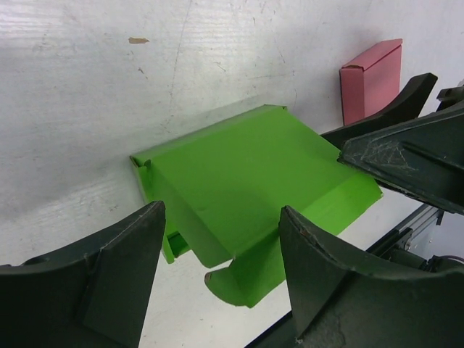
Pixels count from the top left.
Which side of centre, right or left, is the only one the part of the smooth pink box @ (370, 77) is absent from?
Left
If I flick the smooth pink box @ (370, 77) sideways toward whichever left-or-right border of the image is farthest, does it go left or right?
Left
